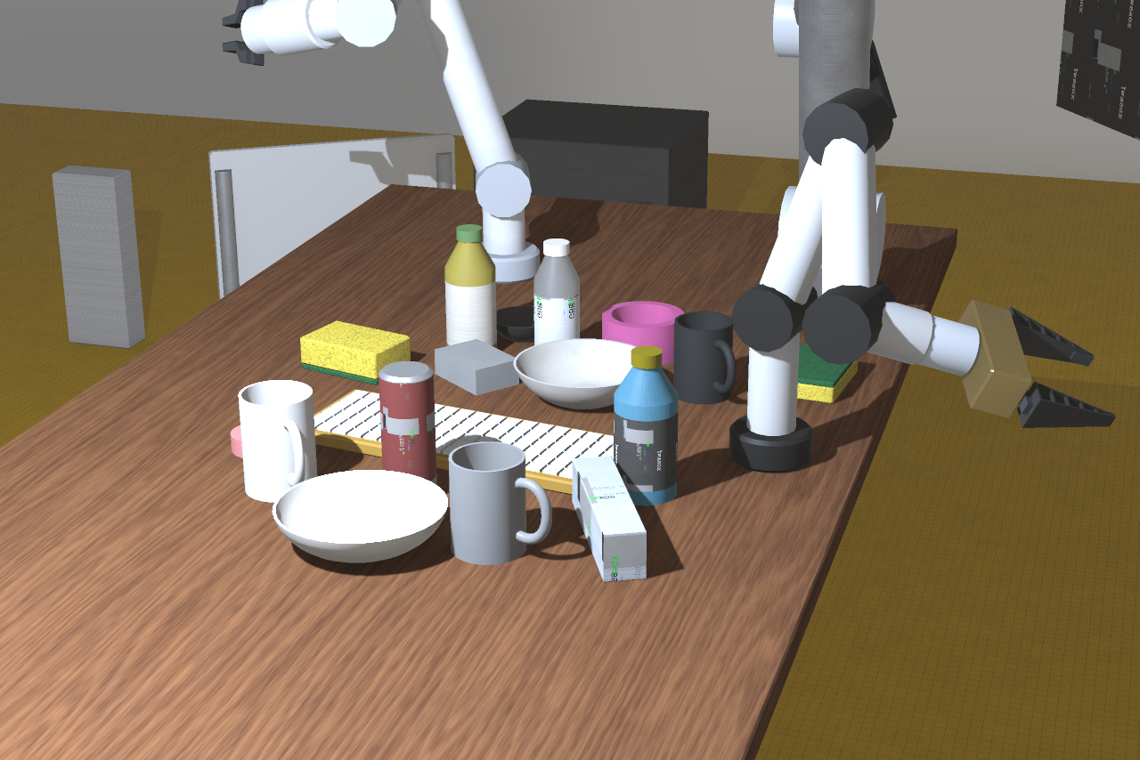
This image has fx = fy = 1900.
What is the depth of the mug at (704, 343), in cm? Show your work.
True size ~ 10.8 cm
Edges: (704, 311), (704, 403)
Size in pixels = 403 - 311 = 92 px
Depth = focal length * true size / size in pixels = 1900 * 10.8 / 92 = 223.0 cm
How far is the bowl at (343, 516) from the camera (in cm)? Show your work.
True size ~ 15.8 cm
Edges: (273, 516), (443, 516)
Size in pixels = 443 - 273 = 170 px
Depth = focal length * true size / size in pixels = 1900 * 15.8 / 170 = 176.6 cm
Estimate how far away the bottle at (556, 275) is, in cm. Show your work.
True size ~ 11.8 cm
Edges: (556, 238), (556, 340)
Size in pixels = 340 - 238 = 102 px
Depth = focal length * true size / size in pixels = 1900 * 11.8 / 102 = 219.8 cm
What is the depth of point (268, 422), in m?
1.85
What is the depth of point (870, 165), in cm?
178.1
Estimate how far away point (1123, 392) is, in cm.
446.1
